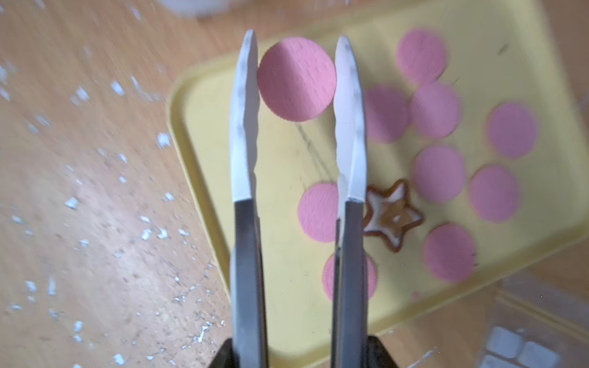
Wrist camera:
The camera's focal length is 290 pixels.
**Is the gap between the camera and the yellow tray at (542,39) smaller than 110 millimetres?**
no

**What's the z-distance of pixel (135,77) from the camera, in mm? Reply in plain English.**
Roughly 226 millimetres from the viewpoint.

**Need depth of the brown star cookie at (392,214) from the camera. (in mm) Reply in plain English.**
Its depth is about 218 millimetres.

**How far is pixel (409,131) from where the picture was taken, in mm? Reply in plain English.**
Roughly 239 millimetres.

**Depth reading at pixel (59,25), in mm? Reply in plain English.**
I'd estimate 223 millimetres.

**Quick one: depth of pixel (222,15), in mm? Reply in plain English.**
Roughly 234 millimetres.

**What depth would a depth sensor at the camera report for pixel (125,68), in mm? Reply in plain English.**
That's 226 millimetres.

